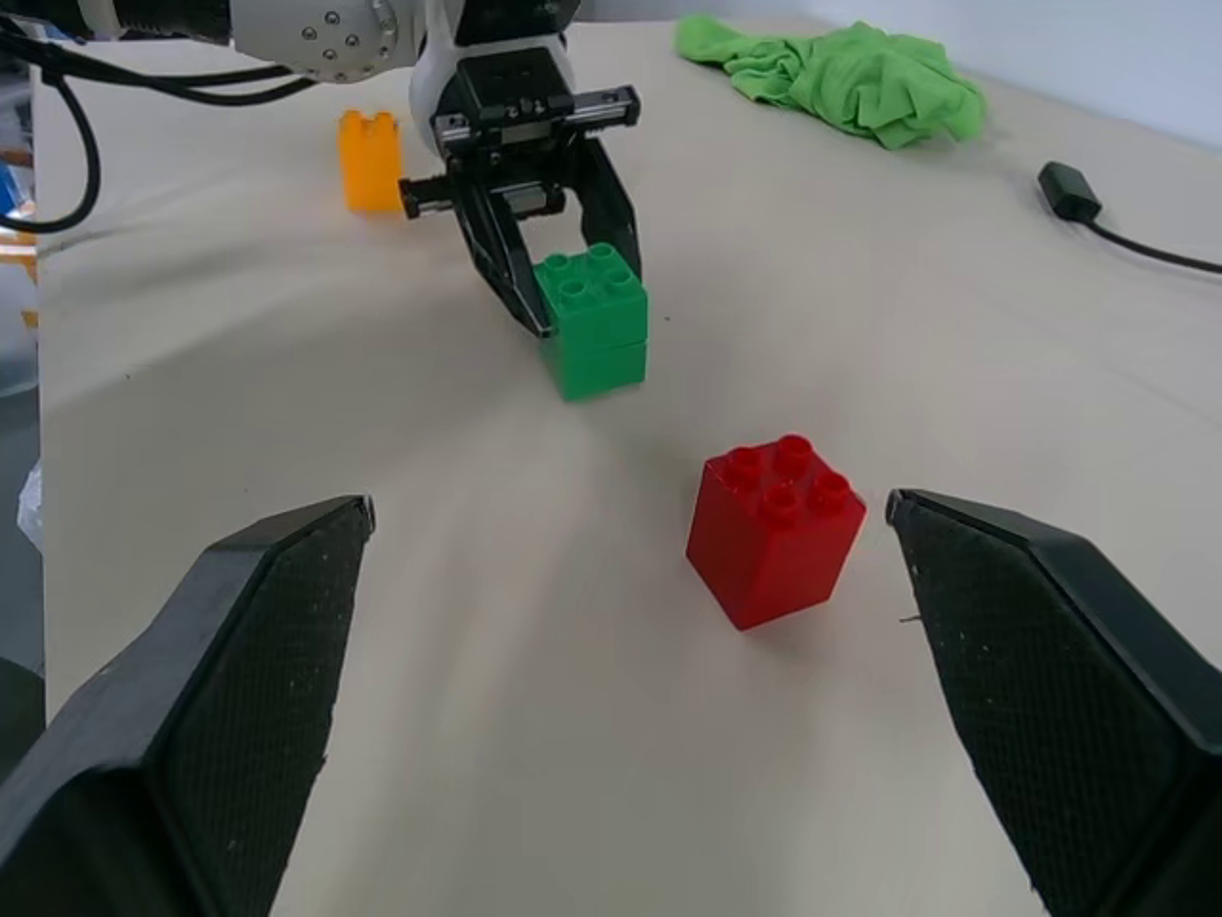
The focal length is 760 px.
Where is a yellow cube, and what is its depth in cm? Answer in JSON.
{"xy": [369, 159], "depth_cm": 37.3}
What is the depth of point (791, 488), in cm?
19.0
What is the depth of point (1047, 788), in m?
0.070
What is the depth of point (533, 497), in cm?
24.0
